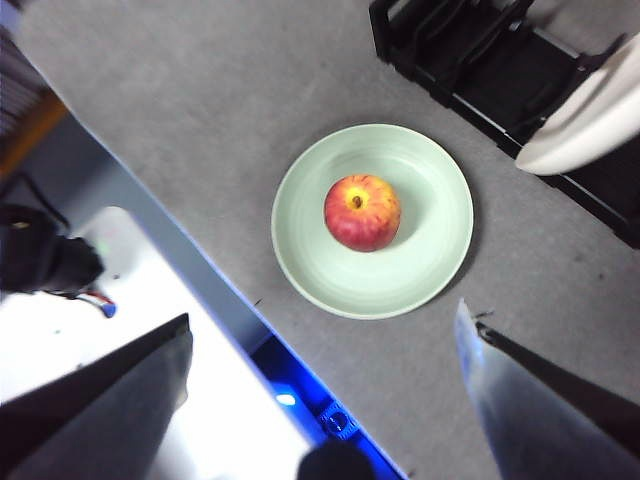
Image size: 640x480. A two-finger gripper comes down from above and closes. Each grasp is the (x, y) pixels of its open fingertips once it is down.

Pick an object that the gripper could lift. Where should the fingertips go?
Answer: [[320, 236], [407, 195]]

